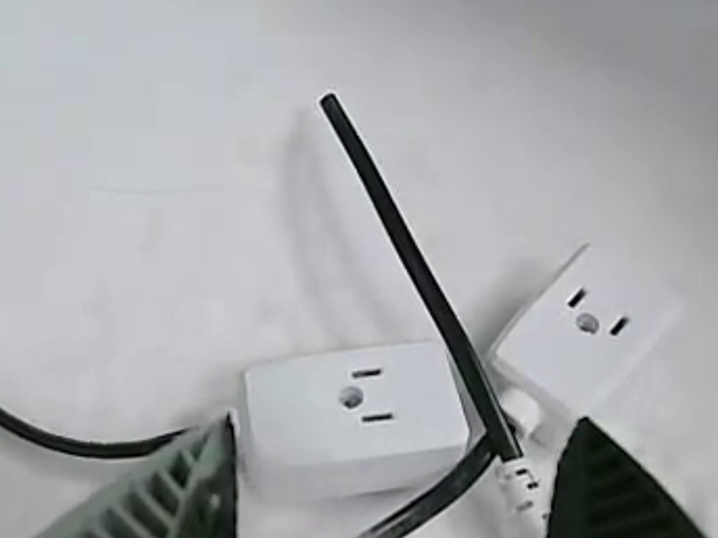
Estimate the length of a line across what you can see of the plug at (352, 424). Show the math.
Real size ≈ 3.0 cm
Edge pixels: (343, 351), (361, 493)
Size in the image = √((361 - 343)² + (493 - 351)²) = 143 px
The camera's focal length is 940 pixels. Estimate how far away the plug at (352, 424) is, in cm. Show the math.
Distance from the camera = focal length × real size / size in the image = 940 × 3.0 / 143 = 19.7 cm
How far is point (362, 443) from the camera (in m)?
0.189
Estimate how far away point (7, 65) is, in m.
0.271
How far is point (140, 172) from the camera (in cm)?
25.2
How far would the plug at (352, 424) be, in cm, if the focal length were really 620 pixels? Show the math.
Distance from the camera = focal length × real size / size in the image = 620 × 3.0 / 143 = 13.0 cm
